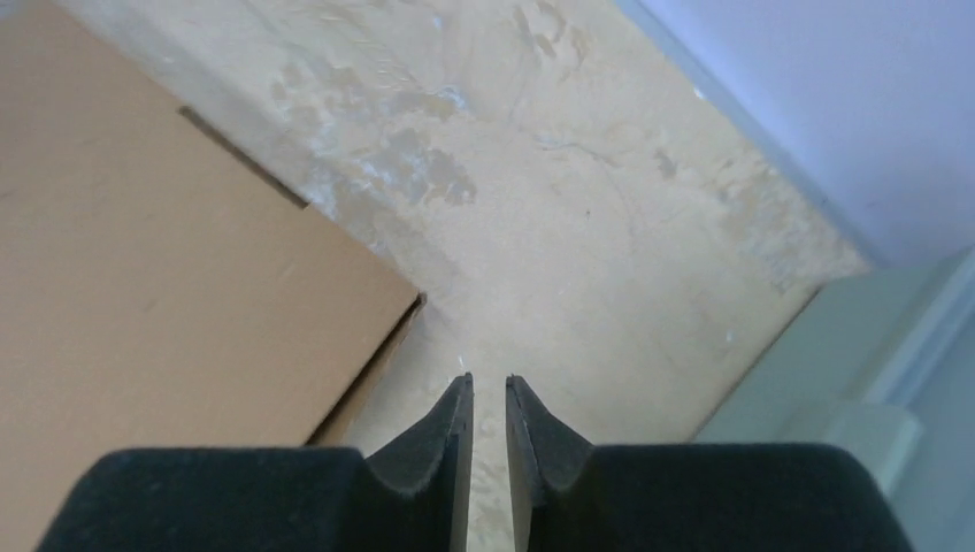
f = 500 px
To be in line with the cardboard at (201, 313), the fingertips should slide 0.11 m left.
